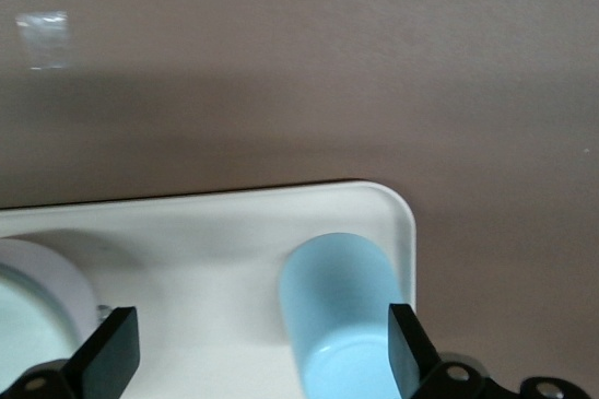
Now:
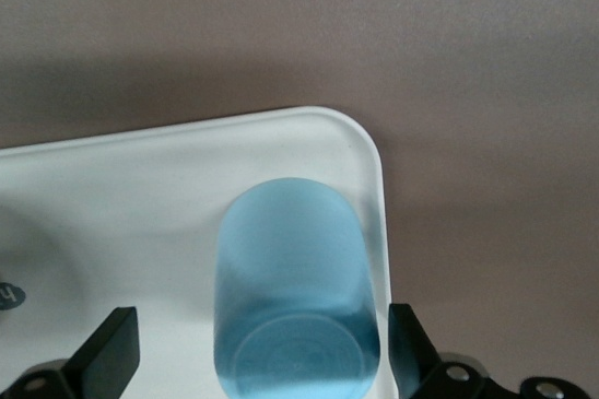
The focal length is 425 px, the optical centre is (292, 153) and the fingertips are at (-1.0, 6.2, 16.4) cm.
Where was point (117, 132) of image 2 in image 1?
[200, 194]
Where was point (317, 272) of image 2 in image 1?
[365, 309]
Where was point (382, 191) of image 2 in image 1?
[414, 245]
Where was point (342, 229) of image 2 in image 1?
[380, 273]
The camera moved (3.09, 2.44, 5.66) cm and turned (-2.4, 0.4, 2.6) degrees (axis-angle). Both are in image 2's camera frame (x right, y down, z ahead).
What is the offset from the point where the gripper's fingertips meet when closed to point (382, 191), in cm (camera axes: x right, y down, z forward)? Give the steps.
Match in image 1: (414, 245)
Lens distortion: small
With the camera's turn undone = (414, 245) rotated by (2.4, -0.4, -2.6) degrees = (413, 221)
Parallax in x = 413 - 382 = 31 px
Pixels from centre = 413 - 292 = 121 px
Depth = (focal length * move right - pixels from centre * move ahead) / parallax = (425 * 3.09 - 121 * 5.66) / 31 = (1313.25 - 684.86) / 31 = 628.39 / 31 = 20.3 cm
Right of the camera = (x - centre x) * depth / focal length = (382 - 292) * 20.3 / 425 = 4.3 cm
Down from the camera = (y - centre y) * depth / focal length = (191 - 153) * 20.3 / 425 = 1.8 cm
From the fingertips = (right, down, depth) - fingertips = (4.3, 1.8, 20.3) - (-1.0, 6.2, 16.4) = (5.3, -4.4, 3.9) cm
Would the fingertips close on that exact spot? no
